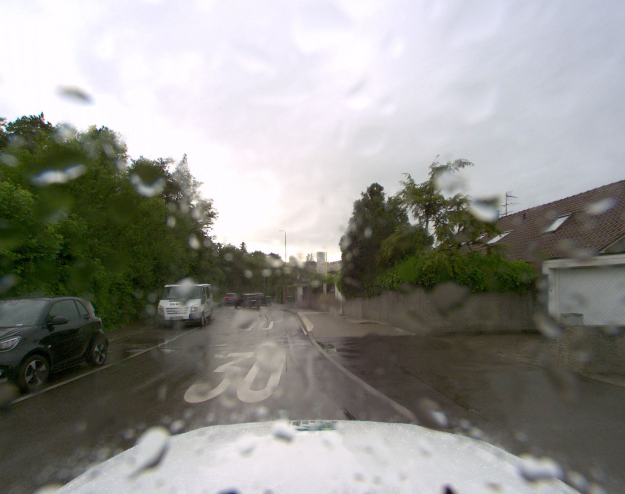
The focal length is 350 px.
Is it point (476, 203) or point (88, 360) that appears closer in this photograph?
point (88, 360)

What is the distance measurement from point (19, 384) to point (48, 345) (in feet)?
2.29

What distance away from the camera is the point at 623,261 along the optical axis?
9282 mm

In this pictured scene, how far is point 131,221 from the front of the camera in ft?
62.1

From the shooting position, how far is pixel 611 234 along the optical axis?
12.1 meters

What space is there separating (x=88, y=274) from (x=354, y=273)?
10.3 meters

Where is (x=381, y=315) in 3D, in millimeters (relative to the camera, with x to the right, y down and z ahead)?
(2735, 2725, 13800)

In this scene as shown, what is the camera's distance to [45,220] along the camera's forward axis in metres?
11.4

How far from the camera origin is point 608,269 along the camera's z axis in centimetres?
994

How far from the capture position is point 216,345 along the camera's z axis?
31.8 ft

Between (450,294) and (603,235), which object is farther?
(603,235)

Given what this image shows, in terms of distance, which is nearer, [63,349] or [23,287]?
[63,349]

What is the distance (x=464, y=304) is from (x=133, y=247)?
15551 millimetres

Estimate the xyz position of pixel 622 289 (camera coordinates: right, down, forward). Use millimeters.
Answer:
(8284, 1159, 9523)

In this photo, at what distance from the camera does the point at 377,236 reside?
1372 cm

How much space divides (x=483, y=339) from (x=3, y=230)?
12932 millimetres

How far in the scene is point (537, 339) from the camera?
934 cm

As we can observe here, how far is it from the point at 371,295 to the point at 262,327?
4.77 meters

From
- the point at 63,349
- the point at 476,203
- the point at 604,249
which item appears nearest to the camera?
the point at 63,349

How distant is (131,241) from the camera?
60.4ft

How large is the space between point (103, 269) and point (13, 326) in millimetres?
9062

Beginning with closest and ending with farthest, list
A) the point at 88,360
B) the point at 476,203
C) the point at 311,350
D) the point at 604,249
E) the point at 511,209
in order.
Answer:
1. the point at 88,360
2. the point at 311,350
3. the point at 476,203
4. the point at 604,249
5. the point at 511,209

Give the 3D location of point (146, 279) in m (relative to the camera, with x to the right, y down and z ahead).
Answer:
(-8.25, 1.61, 17.19)
